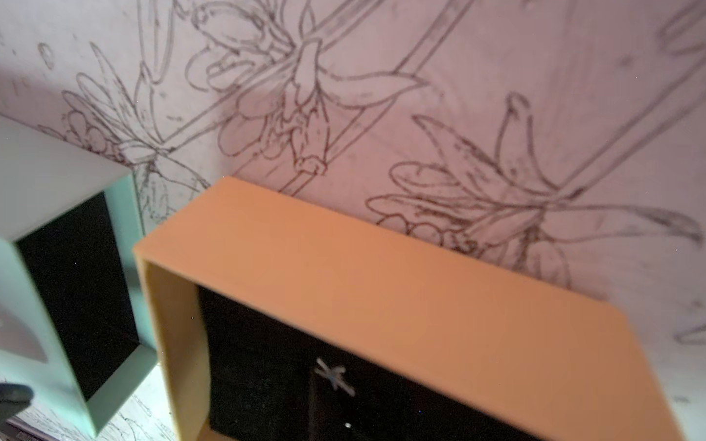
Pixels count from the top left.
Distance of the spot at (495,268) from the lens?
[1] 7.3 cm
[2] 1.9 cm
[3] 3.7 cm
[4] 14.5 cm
1
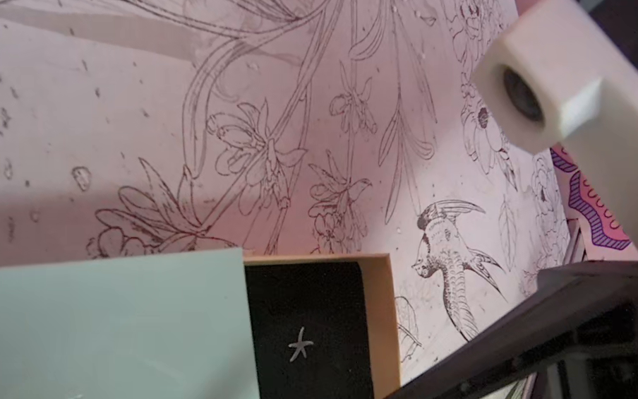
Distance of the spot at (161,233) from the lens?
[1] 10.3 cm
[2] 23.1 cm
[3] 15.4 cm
3
